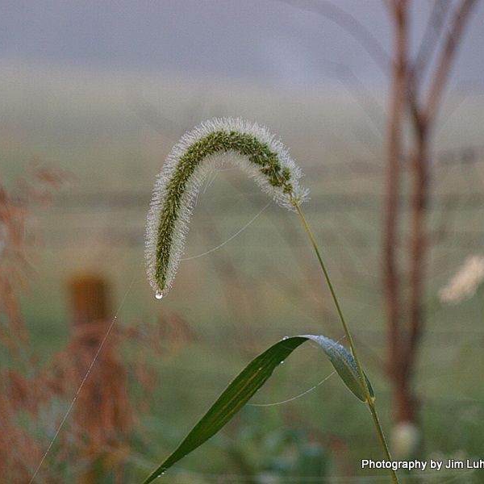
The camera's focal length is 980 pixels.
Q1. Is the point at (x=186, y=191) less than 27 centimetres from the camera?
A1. No

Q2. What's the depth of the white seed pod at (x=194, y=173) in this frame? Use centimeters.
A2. 37.9 centimetres

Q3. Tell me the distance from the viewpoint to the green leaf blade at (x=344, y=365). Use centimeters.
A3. 36.8 centimetres

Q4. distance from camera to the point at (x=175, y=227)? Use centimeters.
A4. 37.4 centimetres

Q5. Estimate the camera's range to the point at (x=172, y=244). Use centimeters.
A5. 37.0 centimetres

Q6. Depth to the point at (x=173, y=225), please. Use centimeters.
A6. 37.4 centimetres

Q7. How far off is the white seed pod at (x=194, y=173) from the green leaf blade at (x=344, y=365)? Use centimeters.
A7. 9.3 centimetres

